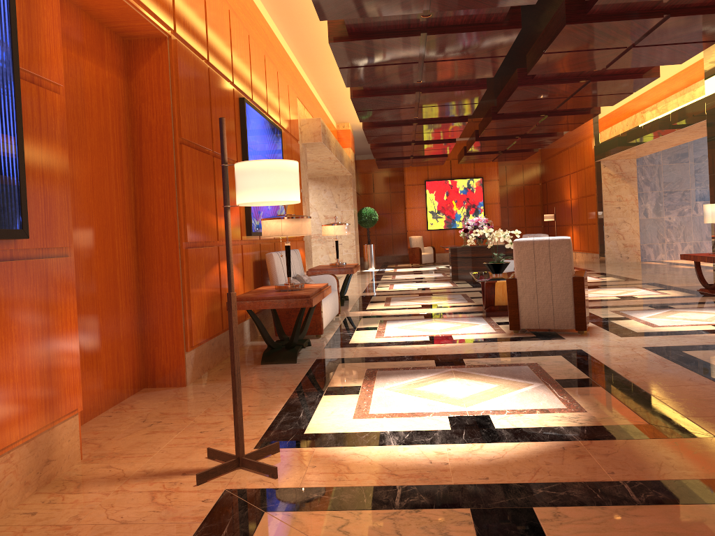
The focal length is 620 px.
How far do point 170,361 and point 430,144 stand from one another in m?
11.9

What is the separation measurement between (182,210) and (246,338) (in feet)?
7.15

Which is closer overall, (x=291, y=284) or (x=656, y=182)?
(x=291, y=284)

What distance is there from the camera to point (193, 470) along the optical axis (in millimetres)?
2927

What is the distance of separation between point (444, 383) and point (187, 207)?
2.33 m

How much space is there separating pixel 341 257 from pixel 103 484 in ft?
46.5

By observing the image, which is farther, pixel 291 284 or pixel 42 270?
pixel 291 284

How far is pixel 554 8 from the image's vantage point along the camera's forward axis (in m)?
8.82

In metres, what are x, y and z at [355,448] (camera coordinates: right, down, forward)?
(-0.01, 1.03, 3.12)

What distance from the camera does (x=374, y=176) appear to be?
2375 cm

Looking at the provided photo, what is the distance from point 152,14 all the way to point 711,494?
4260mm

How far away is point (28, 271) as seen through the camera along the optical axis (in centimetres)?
272

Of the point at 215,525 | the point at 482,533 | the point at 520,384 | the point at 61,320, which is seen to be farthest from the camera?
the point at 520,384

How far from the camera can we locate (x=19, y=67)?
8.61ft

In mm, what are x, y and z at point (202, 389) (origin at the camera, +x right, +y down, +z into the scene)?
(-1141, 1077, 4546)

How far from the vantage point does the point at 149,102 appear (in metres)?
4.66

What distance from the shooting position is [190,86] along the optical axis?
196 inches

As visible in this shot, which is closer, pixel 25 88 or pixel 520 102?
pixel 25 88

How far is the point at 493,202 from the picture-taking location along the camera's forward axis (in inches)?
838

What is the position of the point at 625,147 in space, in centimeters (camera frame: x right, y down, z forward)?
(620, -222, 1433)

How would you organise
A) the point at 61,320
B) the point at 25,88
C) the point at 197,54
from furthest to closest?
1. the point at 197,54
2. the point at 61,320
3. the point at 25,88

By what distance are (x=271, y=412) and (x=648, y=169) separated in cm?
1536

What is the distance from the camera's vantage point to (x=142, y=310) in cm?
469
